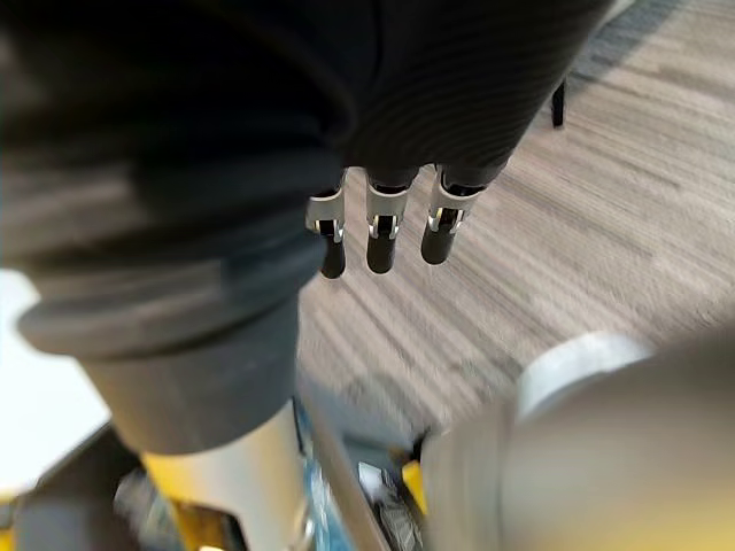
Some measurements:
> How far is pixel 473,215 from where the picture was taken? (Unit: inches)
26.5
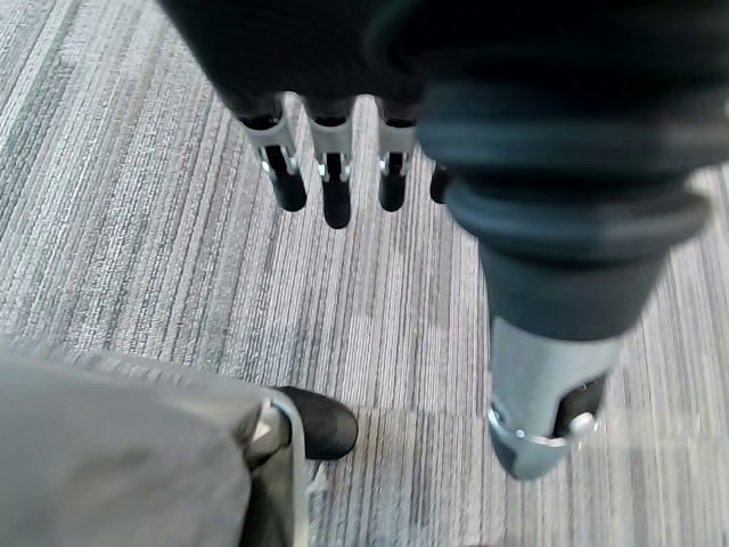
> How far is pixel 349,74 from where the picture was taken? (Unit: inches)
2.5
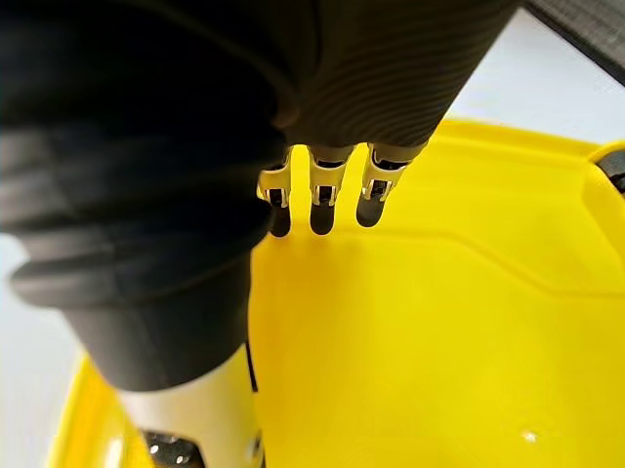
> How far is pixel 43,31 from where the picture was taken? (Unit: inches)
1.3
